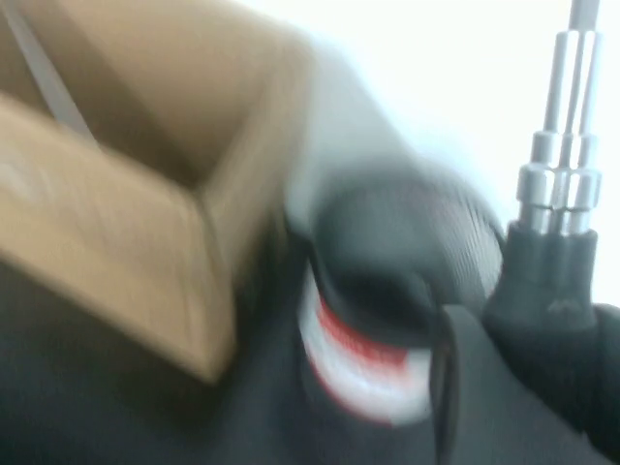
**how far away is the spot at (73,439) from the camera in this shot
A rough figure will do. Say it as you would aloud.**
Two hundred ninety-nine millimetres.

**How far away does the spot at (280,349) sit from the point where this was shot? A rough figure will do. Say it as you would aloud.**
Three hundred forty-seven millimetres.

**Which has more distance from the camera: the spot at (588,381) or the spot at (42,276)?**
The spot at (42,276).

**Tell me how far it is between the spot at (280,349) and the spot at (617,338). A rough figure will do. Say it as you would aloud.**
Two hundred fifty-nine millimetres.

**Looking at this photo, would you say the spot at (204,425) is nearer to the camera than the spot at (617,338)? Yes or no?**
No.

